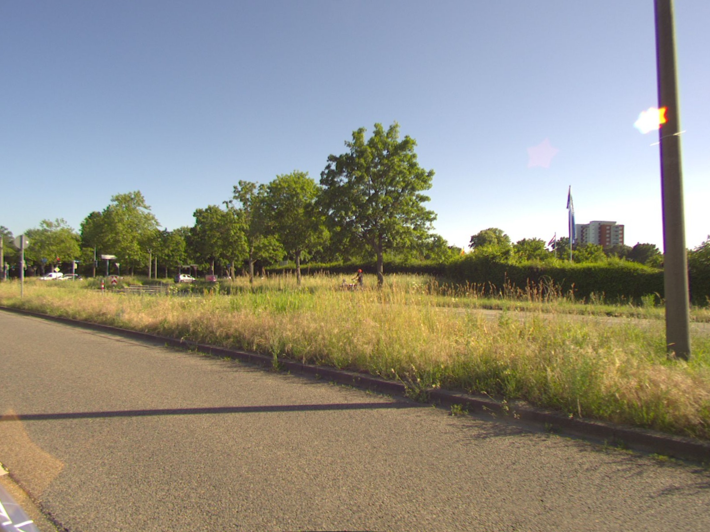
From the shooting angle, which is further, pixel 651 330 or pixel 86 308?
pixel 86 308

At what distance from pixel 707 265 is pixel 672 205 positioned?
810 inches

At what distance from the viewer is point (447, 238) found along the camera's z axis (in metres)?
33.6

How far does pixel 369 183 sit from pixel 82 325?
23.2m

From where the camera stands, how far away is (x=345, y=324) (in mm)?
7545

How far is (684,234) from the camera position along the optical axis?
5554mm

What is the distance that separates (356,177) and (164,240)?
45.6 meters

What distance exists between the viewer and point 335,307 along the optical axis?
8105mm

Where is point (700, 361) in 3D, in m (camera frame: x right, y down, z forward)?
(3.85, 1.04, 5.09)

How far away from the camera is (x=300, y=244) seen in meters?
38.2

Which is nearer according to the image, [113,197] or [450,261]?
[450,261]

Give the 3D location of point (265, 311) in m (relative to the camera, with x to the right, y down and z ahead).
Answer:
(-1.76, 0.87, 8.57)

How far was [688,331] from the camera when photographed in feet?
20.9

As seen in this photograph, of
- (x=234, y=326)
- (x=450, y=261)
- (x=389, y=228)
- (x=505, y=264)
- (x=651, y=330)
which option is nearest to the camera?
(x=651, y=330)

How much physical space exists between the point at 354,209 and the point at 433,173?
26.5 ft

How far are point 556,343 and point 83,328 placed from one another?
10988 mm

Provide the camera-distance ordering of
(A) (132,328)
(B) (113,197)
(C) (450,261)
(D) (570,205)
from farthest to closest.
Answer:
1. (B) (113,197)
2. (C) (450,261)
3. (D) (570,205)
4. (A) (132,328)

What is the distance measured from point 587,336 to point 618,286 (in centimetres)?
2156

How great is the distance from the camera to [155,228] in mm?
67130

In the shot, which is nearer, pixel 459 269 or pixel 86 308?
pixel 86 308

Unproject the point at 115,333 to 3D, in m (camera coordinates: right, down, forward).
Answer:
(-5.84, 1.60, 10.60)

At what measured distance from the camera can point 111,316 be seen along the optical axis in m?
11.5

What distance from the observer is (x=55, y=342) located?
9.04 m
